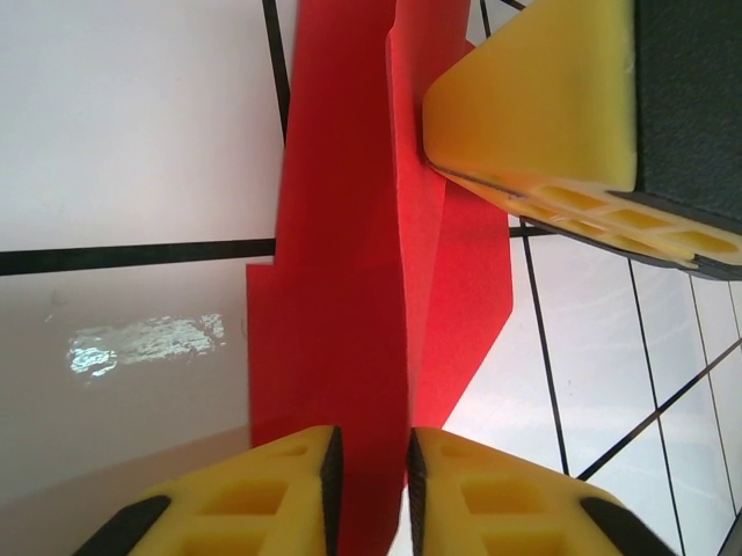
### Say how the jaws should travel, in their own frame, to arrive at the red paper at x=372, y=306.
Left: 0.1 cm, up: 2.4 cm, forward: 1.5 cm.

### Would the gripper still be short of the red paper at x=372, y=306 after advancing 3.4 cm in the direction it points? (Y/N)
N.

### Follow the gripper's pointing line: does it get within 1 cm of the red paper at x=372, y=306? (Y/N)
N.

